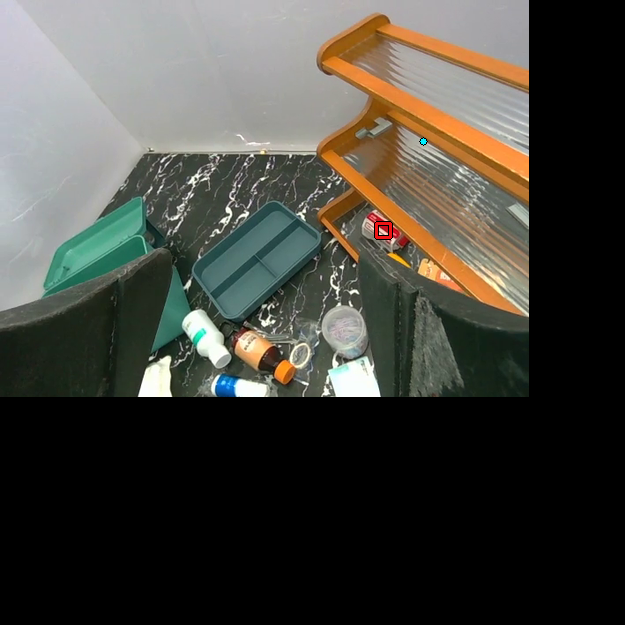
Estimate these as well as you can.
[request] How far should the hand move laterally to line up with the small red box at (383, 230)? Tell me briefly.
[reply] 17.5 cm to the right, roughly.
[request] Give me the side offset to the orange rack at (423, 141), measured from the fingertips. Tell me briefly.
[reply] 21.2 cm to the right, roughly.
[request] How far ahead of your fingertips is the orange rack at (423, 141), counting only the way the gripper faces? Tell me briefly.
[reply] About 30.5 cm.
